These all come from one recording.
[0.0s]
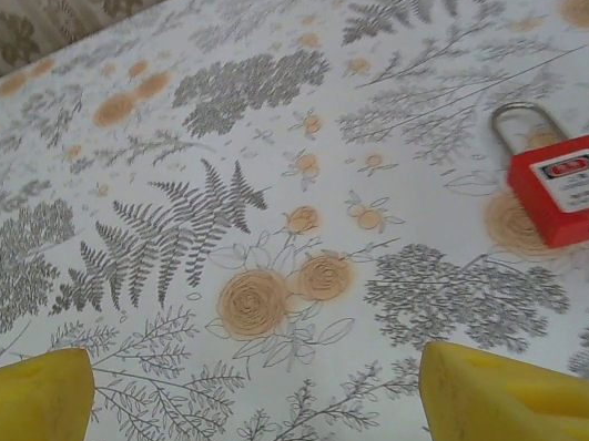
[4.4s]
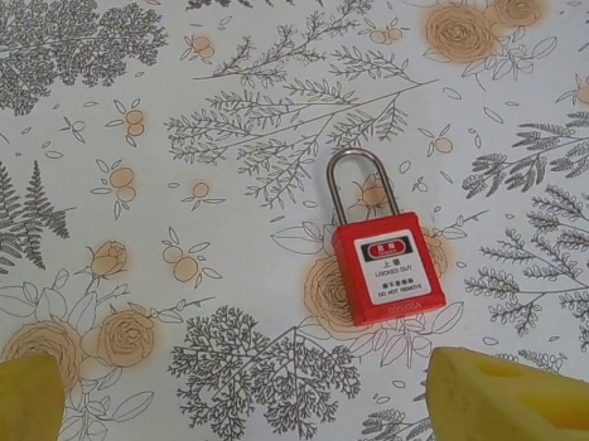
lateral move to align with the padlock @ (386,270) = 7 cm to the right
